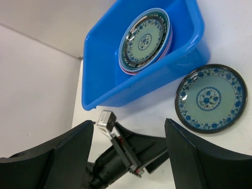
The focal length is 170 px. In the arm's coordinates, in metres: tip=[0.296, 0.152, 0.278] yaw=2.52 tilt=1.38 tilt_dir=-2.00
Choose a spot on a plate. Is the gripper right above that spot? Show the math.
Plate: pixel (211, 98)
Spot straight below the gripper: (226, 148)
Gap right in the image ≈ -0.004 m
Gap up in the image ≈ 0.104 m
Image right, in the arm's axes = (cos(yaw), sin(yaw)) = (cos(2.52), sin(2.52)) = (-0.813, 0.582)
Image up, in the arm's axes = (-sin(yaw), cos(yaw)) = (-0.582, -0.813)
Move = gap right × image right + gap up × image up = -0.004 × (-0.813, 0.582) + 0.104 × (-0.582, -0.813) = (-0.057, -0.087) m
Target = tip + move = (0.296, 0.152) + (-0.057, -0.087) = (0.239, 0.065) m
Length of the move = √((-0.057)² + (-0.087)²) = 0.104 m
Lined up (within 0.02 m)? 0.104 ≥ 0.02, so no
